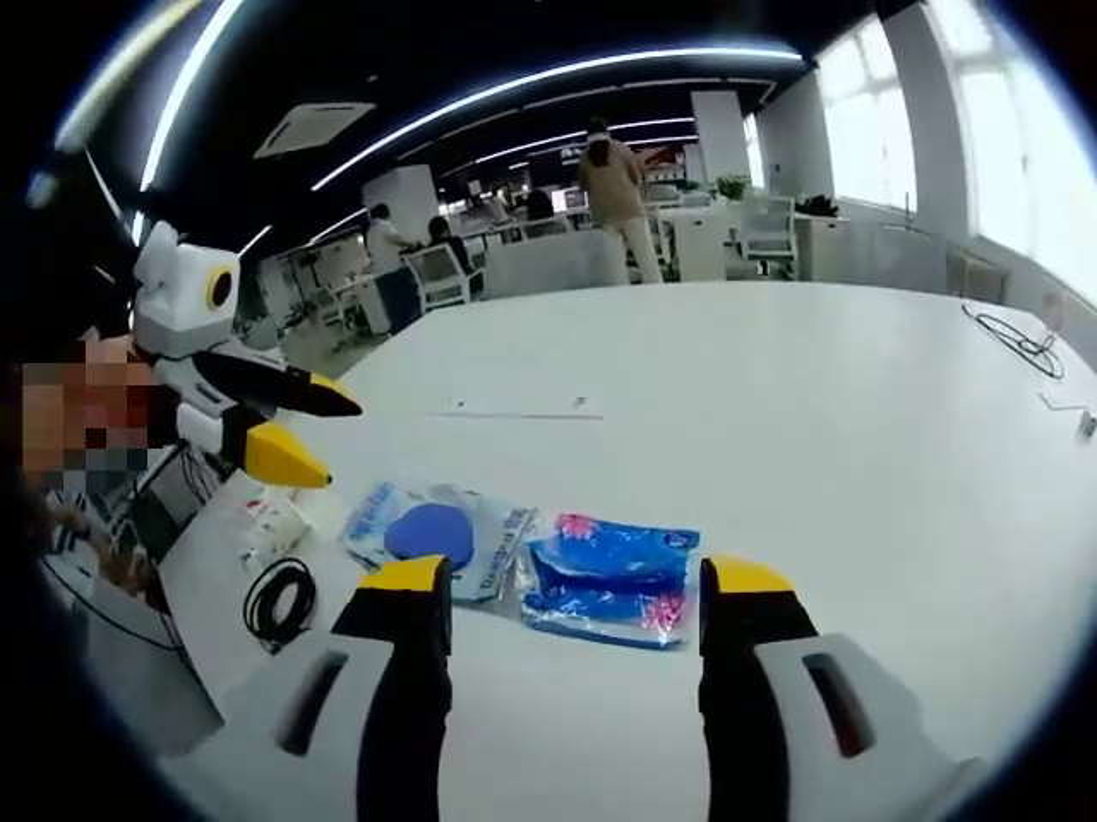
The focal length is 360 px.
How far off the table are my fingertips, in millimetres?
155 millimeters
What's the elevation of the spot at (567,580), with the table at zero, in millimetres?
18 millimeters
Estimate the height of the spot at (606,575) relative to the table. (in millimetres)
26 millimeters
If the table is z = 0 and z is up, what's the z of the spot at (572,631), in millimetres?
0 millimeters
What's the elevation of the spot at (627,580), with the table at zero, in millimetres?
24 millimeters
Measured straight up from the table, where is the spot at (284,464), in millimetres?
198 millimeters
